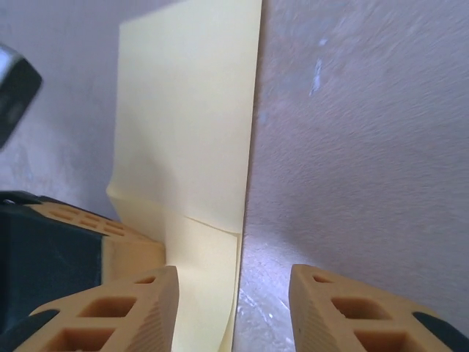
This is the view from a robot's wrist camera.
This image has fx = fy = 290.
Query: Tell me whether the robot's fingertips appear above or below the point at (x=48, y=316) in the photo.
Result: Above
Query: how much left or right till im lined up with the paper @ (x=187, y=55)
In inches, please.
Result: Left by 0.9 inches
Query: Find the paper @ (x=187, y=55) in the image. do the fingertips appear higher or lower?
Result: Lower
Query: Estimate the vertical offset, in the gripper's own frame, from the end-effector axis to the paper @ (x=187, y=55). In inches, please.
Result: Up by 2.4 inches
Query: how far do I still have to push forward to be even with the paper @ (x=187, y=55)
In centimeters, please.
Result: 7.9 centimeters
